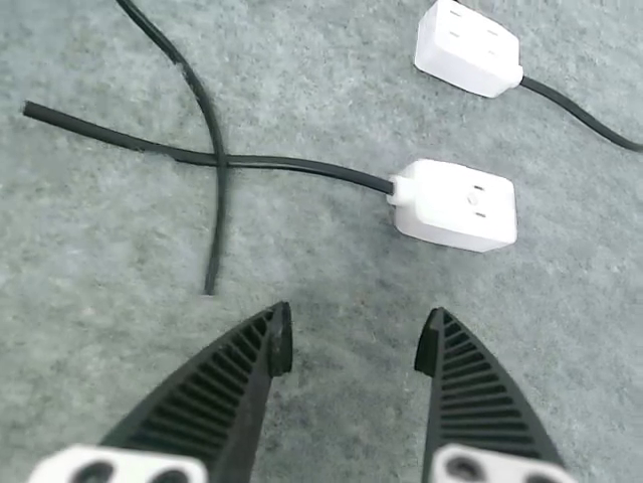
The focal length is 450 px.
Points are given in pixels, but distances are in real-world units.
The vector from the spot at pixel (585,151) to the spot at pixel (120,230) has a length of twenty-four centimetres.
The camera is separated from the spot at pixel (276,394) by fifteen centimetres.
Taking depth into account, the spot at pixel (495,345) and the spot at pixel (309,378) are nine centimetres apart.
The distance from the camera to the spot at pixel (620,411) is twenty-one centimetres.
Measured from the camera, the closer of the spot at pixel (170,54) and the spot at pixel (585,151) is the spot at pixel (170,54).
